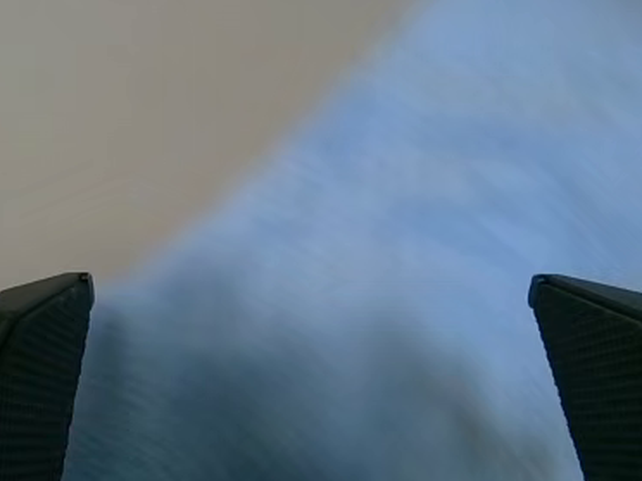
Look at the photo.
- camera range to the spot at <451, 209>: 18.1 cm
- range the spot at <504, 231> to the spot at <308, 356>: 6.8 cm
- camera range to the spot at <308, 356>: 13.9 cm
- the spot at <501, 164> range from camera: 19.8 cm
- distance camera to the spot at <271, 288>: 14.9 cm
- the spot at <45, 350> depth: 8.0 cm
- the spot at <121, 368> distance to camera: 12.7 cm
